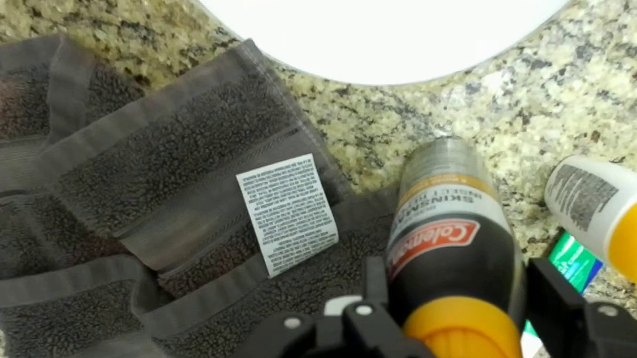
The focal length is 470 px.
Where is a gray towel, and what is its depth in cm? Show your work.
Position in the image: (139, 173)
Edges: (97, 232), (304, 115)
Size in pixels = sqrt((304 - 97)^2 + (232 - 115)^2) = 238 px
True size ≈ 13.3 cm
Distance = focal length * true size / size in pixels = 470 * 13.3 / 238 = 26.3 cm
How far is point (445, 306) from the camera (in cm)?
12.9
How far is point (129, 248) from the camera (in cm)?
26.8
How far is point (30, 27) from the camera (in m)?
0.268
